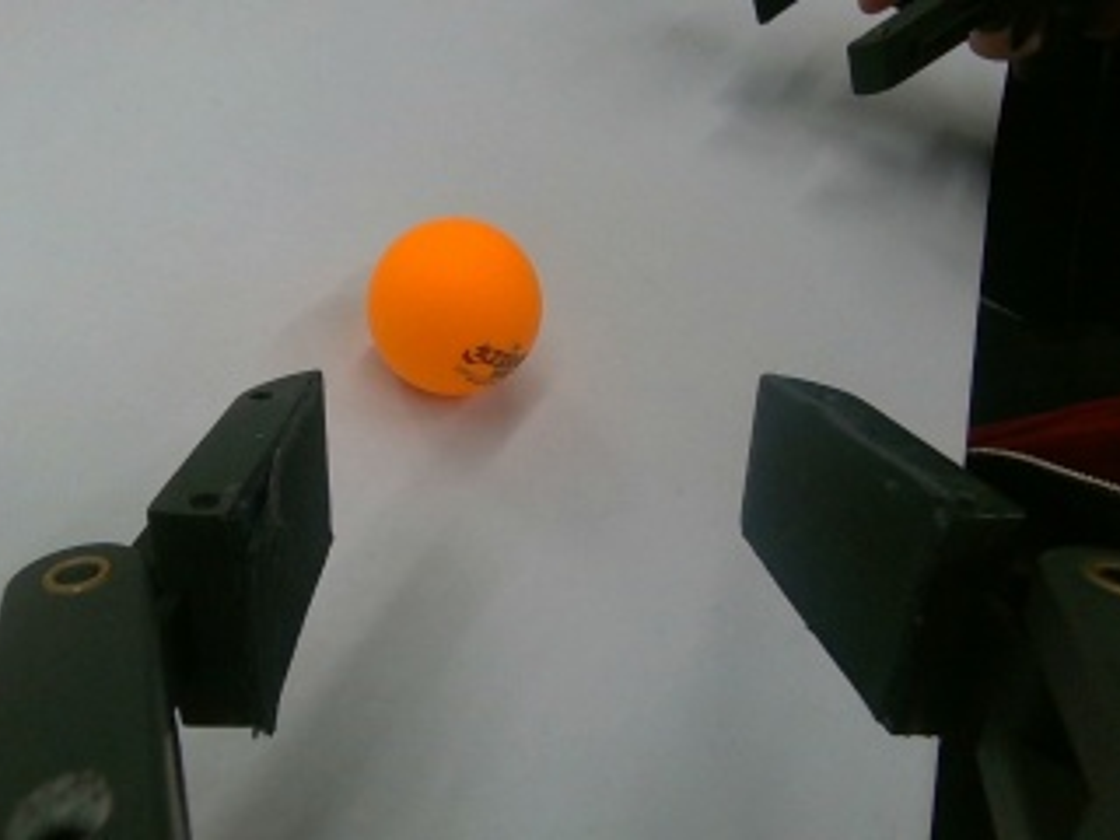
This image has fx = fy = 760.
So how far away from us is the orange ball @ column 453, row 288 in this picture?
Somewhere near 16 centimeters.
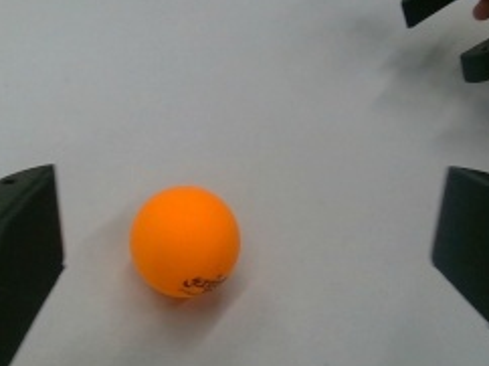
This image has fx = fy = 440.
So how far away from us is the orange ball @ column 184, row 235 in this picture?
Somewhere near 15 centimeters.
